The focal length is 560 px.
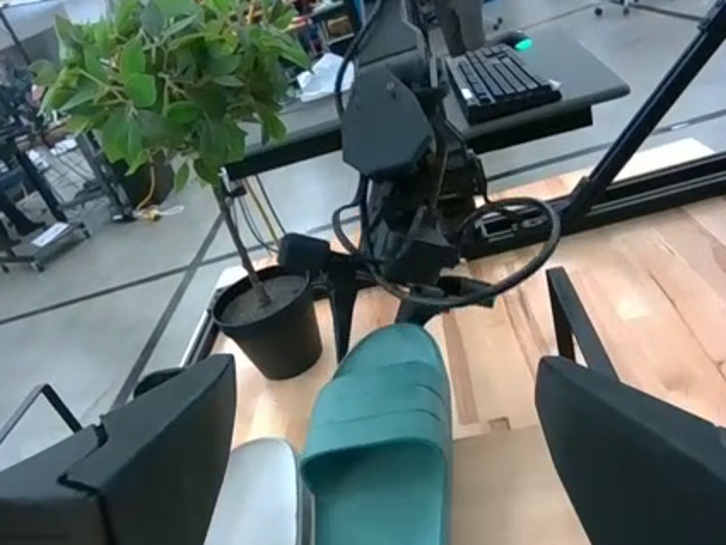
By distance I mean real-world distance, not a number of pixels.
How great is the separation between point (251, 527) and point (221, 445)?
33.2cm

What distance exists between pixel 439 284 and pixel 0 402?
2863 millimetres

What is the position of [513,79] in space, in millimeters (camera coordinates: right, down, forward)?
(275, -355, 1036)

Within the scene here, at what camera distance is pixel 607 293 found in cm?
59.6

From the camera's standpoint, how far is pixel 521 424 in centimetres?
48.8

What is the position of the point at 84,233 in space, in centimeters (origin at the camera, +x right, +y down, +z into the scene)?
(-223.3, -31.5, 432.5)

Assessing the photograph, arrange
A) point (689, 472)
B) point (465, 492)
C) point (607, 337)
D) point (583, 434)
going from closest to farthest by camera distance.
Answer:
point (689, 472) → point (583, 434) → point (465, 492) → point (607, 337)

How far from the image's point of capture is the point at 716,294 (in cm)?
54.4

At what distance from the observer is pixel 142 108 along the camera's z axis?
0.453m

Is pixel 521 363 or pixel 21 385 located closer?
pixel 521 363

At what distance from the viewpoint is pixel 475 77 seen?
1.127 m

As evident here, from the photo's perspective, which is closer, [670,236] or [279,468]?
[279,468]

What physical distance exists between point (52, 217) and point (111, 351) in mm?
2341

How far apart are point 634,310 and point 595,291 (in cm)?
5.2

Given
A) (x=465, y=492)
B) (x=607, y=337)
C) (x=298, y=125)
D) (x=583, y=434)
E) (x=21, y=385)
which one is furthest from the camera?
(x=21, y=385)

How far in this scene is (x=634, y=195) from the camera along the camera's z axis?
69.9cm

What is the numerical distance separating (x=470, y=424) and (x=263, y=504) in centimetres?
20.4

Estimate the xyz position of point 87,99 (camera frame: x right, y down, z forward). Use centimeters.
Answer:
(-23.0, -14.4, 45.3)

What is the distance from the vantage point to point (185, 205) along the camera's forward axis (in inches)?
166.55

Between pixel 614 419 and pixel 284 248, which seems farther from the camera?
pixel 284 248

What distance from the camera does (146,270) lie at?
3391mm

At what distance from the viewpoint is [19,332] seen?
321.7 centimetres

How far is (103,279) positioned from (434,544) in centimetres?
361.7
